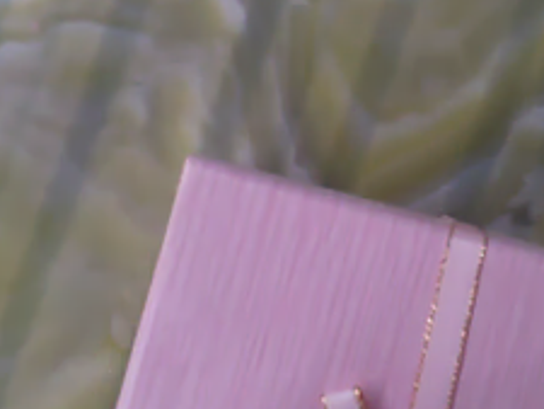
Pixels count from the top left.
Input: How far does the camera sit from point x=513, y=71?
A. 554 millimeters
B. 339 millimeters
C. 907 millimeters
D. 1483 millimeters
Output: B.
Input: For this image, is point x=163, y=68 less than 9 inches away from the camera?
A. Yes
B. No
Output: B.
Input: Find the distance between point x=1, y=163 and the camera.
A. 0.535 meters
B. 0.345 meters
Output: B.
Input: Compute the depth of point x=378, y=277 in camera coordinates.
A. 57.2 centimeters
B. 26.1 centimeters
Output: B.
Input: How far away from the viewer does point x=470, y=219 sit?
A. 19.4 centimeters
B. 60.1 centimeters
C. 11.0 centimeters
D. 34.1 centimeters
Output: D.
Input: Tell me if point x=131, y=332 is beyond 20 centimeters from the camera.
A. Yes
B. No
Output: A.
